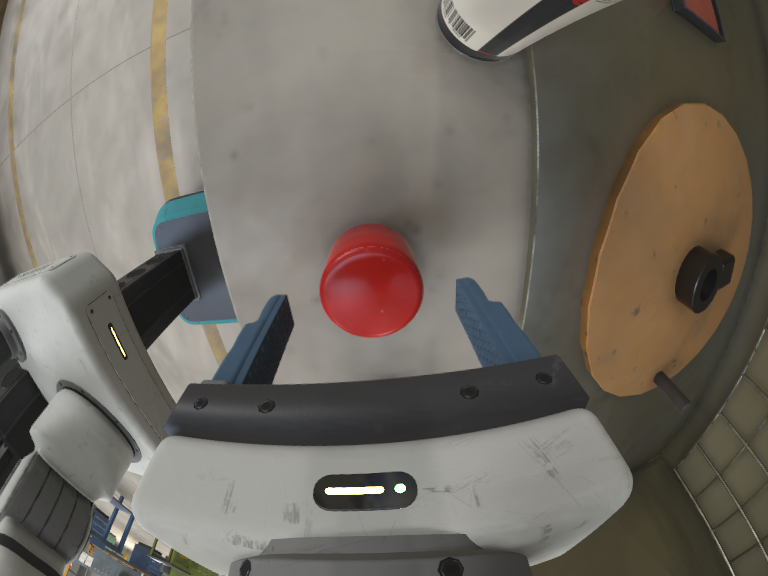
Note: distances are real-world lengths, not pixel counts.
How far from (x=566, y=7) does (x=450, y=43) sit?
10.5cm

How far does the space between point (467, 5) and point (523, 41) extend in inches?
1.46

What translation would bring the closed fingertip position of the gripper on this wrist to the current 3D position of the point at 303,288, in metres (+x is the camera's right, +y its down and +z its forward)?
(-0.057, -0.007, 0.068)

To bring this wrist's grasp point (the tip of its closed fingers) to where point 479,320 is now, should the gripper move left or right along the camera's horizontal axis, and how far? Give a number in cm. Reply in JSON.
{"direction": "right", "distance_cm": 4.7}

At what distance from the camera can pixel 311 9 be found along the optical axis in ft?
0.465

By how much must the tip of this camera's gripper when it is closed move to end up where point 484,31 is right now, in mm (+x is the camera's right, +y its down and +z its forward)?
(61, -148, -46)

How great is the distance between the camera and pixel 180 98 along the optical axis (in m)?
0.778

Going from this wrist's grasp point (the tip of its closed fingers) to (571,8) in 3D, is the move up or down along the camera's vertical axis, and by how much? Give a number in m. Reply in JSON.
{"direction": "up", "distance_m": 0.121}

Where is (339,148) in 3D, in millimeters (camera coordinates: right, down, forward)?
(-30, -95, 189)

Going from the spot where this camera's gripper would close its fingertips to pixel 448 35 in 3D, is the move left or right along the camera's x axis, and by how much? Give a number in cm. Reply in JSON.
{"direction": "right", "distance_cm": 4.9}

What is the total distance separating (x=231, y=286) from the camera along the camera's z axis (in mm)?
228

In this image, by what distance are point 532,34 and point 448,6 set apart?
55 millimetres

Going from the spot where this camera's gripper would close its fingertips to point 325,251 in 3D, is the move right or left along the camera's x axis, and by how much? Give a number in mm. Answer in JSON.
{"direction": "left", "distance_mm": 37}

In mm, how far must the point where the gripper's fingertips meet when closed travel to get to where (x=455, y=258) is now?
93

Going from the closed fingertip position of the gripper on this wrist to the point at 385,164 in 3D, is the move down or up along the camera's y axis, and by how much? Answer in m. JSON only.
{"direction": "up", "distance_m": 0.092}

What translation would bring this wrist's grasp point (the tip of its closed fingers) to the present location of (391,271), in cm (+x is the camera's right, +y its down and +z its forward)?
(1.1, -1.7, 1.0)

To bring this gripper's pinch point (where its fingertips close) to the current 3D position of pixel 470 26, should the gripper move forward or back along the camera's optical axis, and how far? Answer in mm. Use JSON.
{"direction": "back", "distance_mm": 43}

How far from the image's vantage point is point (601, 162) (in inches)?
7.28

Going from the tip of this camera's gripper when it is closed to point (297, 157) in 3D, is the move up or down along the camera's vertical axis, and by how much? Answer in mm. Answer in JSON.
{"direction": "up", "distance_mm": 98}

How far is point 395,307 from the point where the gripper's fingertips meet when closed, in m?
0.025
